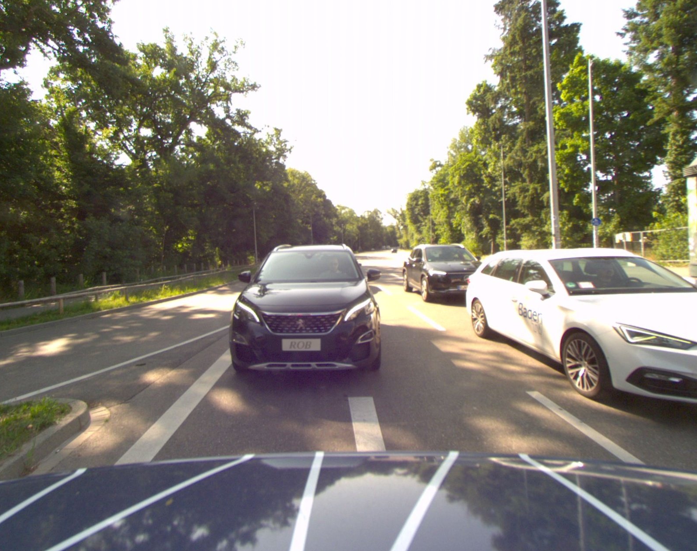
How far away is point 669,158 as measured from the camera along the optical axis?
26861 mm

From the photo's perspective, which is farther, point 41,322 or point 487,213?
point 487,213

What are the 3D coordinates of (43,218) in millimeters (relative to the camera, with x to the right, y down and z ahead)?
(-15144, -2804, 18389)

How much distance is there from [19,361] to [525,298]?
8301 millimetres

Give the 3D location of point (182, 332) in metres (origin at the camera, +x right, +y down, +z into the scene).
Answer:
(-3.72, 1.25, 8.65)

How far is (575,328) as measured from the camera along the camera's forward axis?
4.17 m

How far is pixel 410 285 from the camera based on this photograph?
13.1 meters

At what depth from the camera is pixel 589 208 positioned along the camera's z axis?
111ft

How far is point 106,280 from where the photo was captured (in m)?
19.2

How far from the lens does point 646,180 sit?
104 feet

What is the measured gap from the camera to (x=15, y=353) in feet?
23.9

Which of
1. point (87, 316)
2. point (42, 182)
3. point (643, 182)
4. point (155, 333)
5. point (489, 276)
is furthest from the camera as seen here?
point (643, 182)

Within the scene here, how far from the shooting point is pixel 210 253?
34.8 metres

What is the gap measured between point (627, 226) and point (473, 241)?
847 inches

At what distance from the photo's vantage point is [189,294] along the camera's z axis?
16.0m

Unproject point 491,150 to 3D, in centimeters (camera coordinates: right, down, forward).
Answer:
(1531, -1366, 4377)

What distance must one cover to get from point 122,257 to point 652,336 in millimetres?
23293

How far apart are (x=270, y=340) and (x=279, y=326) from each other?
16 centimetres

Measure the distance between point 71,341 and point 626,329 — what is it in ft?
31.6

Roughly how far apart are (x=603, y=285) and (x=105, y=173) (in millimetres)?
24498

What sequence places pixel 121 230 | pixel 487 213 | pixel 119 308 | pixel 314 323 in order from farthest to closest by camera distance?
1. pixel 487 213
2. pixel 121 230
3. pixel 119 308
4. pixel 314 323

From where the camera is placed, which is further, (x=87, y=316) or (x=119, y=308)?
(x=119, y=308)

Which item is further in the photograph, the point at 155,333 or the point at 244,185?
the point at 244,185
